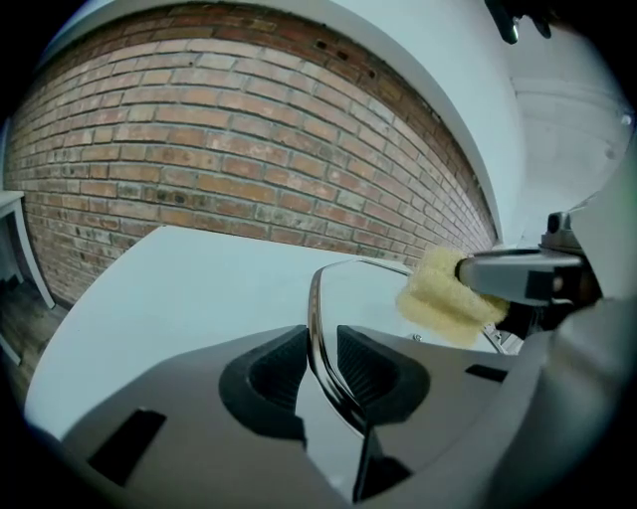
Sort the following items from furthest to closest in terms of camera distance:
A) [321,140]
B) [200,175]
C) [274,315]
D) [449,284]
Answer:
[321,140], [200,175], [274,315], [449,284]

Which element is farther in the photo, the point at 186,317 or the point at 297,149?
the point at 297,149

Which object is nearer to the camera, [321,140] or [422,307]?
[422,307]

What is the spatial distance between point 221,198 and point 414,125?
754 mm

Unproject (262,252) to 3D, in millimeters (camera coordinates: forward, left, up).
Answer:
(316, 126, 2)

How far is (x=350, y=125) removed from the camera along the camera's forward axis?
0.385m

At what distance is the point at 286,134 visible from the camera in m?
0.347

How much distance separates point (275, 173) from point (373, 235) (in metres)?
0.449

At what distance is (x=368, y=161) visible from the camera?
18.11 inches

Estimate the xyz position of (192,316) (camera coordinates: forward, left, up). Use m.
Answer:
(0.133, 0.145, -0.073)

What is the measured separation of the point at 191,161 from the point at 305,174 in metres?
0.325

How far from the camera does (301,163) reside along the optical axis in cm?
39.9

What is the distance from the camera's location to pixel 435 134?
1.564 ft

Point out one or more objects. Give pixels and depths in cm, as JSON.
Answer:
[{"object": "sponge", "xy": [440, 298], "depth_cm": 10.4}]

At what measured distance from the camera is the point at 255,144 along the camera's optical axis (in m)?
0.335

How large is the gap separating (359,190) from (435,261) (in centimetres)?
45.6

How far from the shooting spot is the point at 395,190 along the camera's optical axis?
54.8cm

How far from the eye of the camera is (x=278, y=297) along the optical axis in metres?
0.218
